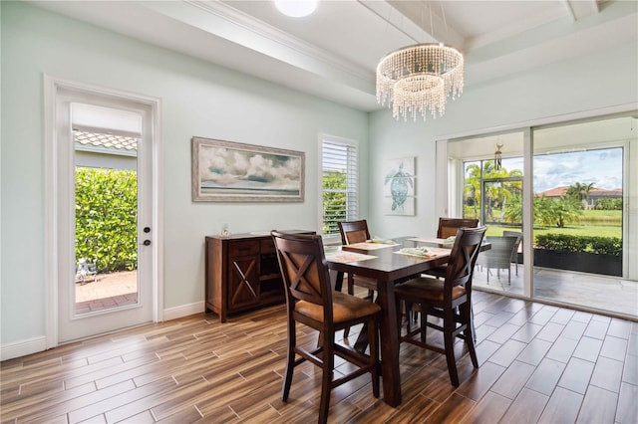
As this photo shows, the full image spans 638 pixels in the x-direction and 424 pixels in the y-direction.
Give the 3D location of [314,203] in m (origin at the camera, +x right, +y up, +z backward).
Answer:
(-0.07, 0.13, -4.87)

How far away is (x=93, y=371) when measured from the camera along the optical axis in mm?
2324

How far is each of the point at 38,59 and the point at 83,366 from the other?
2566 millimetres

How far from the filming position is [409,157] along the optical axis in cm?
518

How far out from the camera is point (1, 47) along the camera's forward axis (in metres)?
2.46

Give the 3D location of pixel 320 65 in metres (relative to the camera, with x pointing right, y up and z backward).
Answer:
(0.02, 1.90, -3.99)

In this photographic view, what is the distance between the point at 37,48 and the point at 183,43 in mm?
1195

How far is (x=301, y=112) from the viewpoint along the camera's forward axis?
4656 millimetres

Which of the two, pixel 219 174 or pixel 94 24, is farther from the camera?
pixel 219 174

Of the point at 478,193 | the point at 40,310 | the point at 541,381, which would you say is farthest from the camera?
the point at 478,193

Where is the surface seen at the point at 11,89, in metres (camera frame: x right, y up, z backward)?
(-2.49, 1.00, -2.51)

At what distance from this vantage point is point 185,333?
3.01 meters

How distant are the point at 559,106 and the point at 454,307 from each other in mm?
3158

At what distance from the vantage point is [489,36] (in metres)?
3.66

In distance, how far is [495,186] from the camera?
437 cm

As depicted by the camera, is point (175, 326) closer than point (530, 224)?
Yes

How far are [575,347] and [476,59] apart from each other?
3.27 metres

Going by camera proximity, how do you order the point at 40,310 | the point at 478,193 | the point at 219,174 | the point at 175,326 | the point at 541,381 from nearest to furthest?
the point at 541,381 < the point at 40,310 < the point at 175,326 < the point at 219,174 < the point at 478,193

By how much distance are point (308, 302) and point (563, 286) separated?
3847mm

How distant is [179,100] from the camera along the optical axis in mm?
3426

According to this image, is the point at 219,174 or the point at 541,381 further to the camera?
the point at 219,174

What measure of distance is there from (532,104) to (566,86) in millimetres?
364

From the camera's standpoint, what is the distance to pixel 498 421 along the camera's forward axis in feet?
5.80
